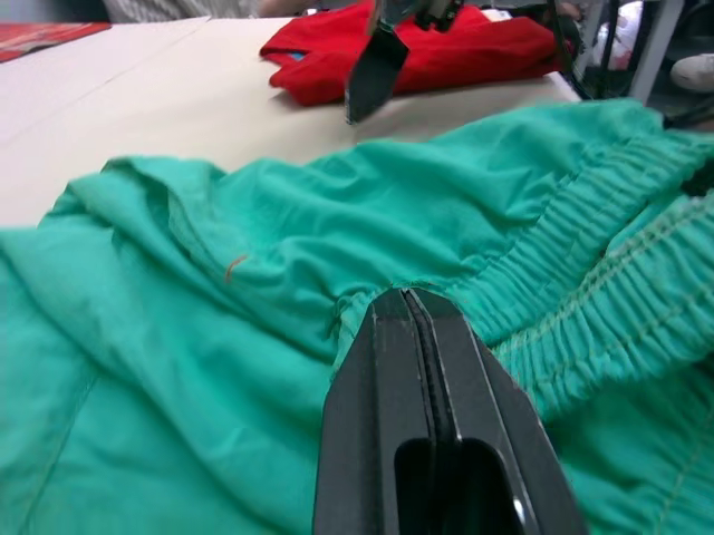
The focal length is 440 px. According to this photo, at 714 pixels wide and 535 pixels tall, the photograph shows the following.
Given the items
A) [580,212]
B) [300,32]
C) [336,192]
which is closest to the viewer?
[580,212]

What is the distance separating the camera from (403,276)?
0.11 meters

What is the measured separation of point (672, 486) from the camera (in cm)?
7.4

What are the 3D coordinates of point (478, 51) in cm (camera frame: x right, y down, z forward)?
(9.4, -16.7, 33.7)

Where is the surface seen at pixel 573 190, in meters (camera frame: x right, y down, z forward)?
(0.053, -0.019, 0.107)

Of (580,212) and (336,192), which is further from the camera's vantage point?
(336,192)

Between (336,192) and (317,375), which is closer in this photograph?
(317,375)

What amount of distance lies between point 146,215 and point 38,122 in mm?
311

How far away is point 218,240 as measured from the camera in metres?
0.12

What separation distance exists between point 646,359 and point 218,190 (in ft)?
0.44

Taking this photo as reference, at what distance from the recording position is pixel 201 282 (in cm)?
11.5

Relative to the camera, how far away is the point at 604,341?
0.259 feet

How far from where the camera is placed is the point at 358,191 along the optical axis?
0.14 meters

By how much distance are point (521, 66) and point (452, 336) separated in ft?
1.12

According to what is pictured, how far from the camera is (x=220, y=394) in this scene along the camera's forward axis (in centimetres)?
9.7

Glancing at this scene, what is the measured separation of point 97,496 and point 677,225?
0.409 ft

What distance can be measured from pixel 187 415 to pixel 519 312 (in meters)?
0.08

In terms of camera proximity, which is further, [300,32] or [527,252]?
[300,32]

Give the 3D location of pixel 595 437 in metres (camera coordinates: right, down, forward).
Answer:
(0.044, 0.032, 0.080)

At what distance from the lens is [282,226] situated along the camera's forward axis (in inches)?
5.20

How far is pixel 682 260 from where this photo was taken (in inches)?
2.94

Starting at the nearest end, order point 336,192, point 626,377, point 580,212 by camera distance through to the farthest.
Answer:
point 626,377 → point 580,212 → point 336,192

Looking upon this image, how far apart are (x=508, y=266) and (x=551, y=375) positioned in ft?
0.11
